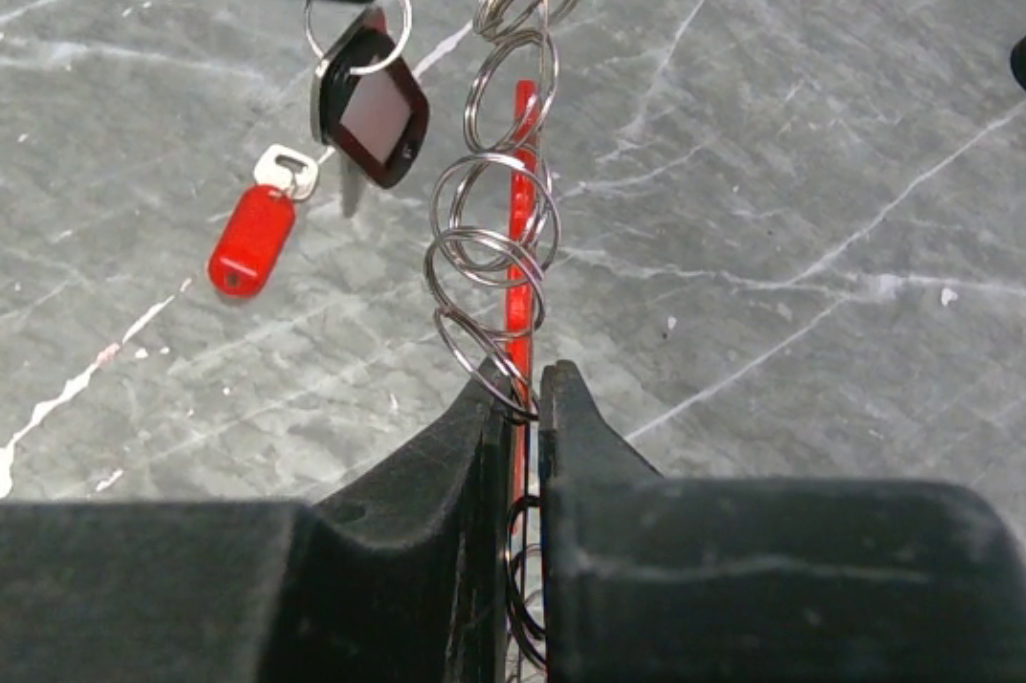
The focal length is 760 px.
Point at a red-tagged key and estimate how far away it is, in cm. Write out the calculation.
Position in the image: (263, 220)
Opposite edges: (226, 294), (278, 189)
Size in pixels = sqrt((278 - 226)^2 + (294 - 189)^2) = 117 px
Actual size: about 4.7 cm
Depth = focal length * actual size / size in pixels = 760 * 4.7 / 117 = 30.5 cm
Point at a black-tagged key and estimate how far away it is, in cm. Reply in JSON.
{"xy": [372, 115], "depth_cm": 13.9}
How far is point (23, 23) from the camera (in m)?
0.319
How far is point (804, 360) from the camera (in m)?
0.337
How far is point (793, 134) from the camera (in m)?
0.371
